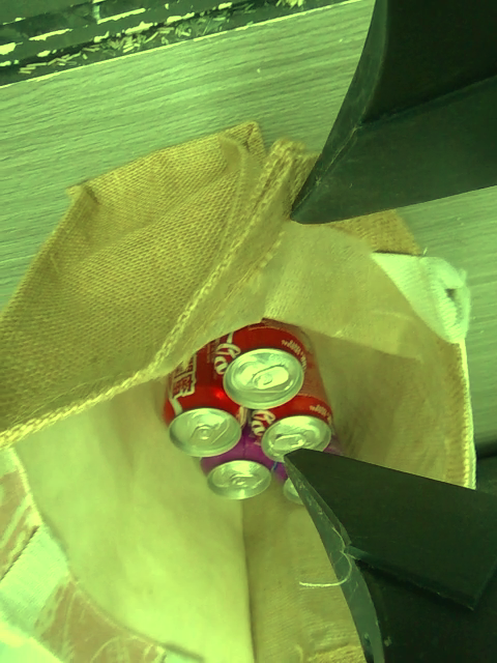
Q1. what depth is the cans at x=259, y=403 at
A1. 283 mm

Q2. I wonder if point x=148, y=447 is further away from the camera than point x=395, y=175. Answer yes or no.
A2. yes

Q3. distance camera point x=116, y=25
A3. 249 mm

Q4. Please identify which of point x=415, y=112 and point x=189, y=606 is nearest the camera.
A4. point x=415, y=112

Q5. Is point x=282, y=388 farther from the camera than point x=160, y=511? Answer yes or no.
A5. no

